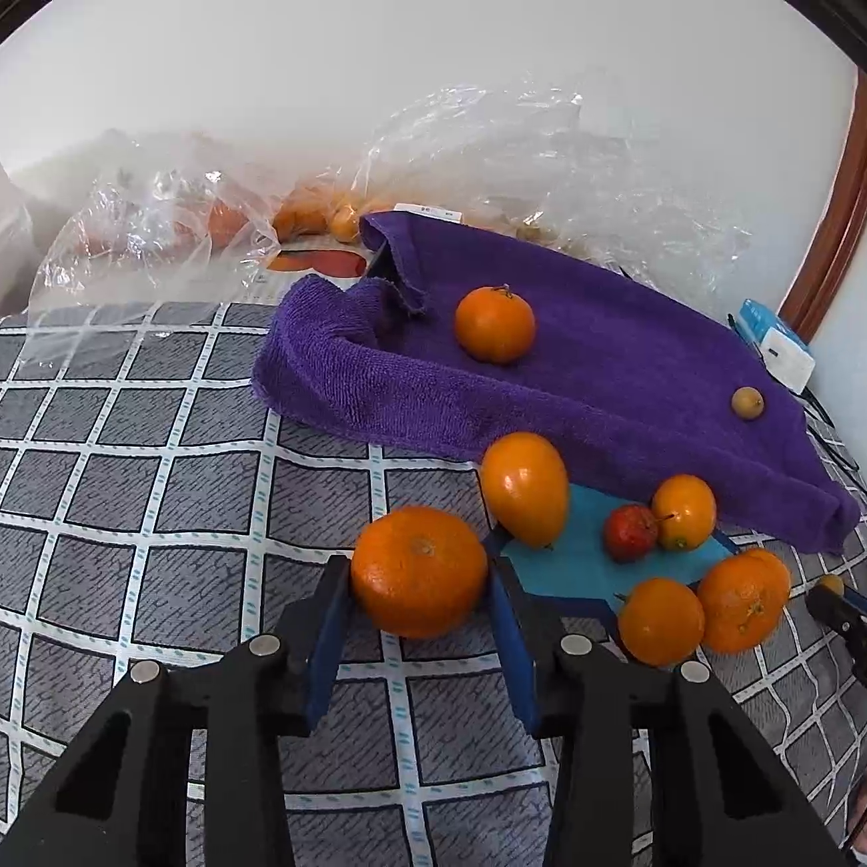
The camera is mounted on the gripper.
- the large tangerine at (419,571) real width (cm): 3.6
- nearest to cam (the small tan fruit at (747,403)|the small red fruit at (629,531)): small red fruit
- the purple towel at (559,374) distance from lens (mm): 217
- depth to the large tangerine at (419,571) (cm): 10.1
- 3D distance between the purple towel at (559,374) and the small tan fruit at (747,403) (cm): 17.1
